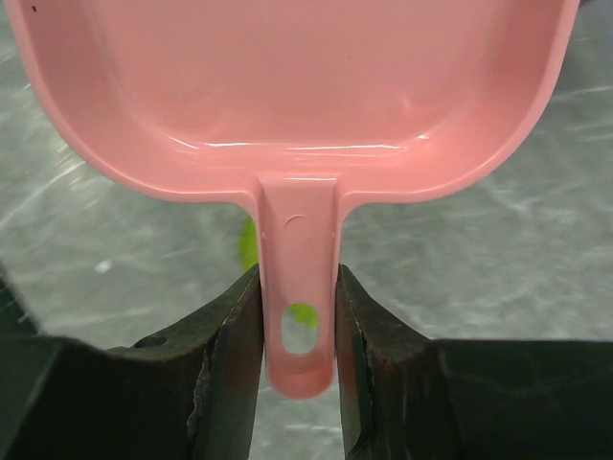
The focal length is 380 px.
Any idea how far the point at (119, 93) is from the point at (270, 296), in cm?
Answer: 8.4 centimeters.
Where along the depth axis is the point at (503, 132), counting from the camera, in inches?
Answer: 4.3 inches.
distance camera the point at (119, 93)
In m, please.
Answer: 0.123 meters.
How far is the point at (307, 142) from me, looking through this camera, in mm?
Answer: 134 millimeters.
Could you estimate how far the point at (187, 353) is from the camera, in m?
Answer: 0.064 meters.
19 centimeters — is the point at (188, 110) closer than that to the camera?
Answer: Yes.
